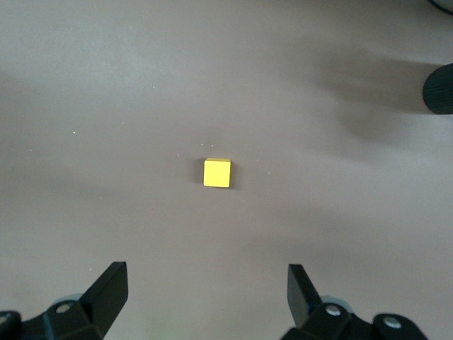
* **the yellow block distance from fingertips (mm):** 371
